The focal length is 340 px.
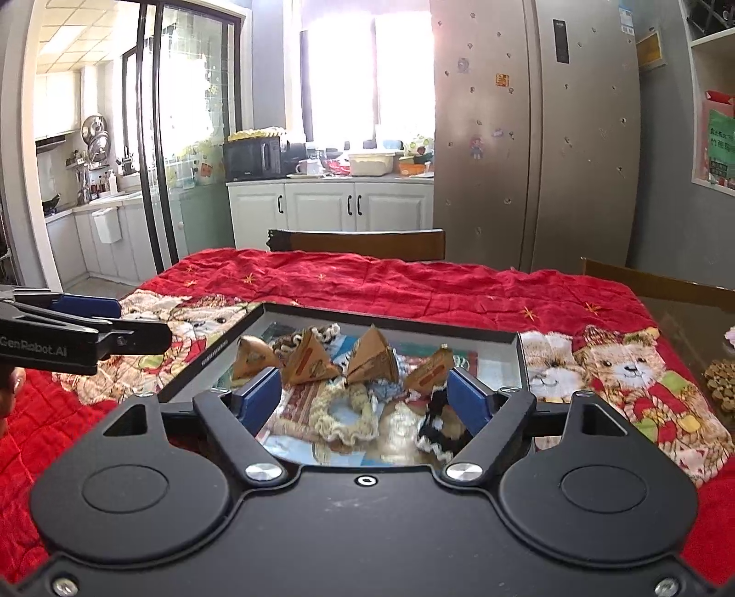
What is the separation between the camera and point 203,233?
214.2cm

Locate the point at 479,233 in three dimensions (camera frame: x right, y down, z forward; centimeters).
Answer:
(48.3, -23.3, 138.6)

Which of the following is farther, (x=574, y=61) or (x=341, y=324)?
(x=574, y=61)

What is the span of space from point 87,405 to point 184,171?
2032 millimetres

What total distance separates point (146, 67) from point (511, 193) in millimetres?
2027

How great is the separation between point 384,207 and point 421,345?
154.1 centimetres

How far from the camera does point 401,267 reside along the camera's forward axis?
24.65 inches

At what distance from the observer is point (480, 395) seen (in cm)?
10.2

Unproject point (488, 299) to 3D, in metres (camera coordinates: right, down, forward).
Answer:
(0.191, 0.016, 0.509)

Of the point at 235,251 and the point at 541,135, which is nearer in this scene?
the point at 235,251

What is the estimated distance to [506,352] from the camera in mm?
355

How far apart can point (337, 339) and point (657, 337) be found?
0.453m

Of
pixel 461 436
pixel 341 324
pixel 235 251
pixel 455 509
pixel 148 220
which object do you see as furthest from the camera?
pixel 148 220

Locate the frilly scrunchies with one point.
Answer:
[342, 416]

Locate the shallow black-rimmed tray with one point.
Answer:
(517, 342)

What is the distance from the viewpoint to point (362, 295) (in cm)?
53.4

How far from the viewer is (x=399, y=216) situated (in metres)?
1.834

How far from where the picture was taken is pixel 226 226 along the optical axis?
7.560ft

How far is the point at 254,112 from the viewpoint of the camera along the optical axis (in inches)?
87.63
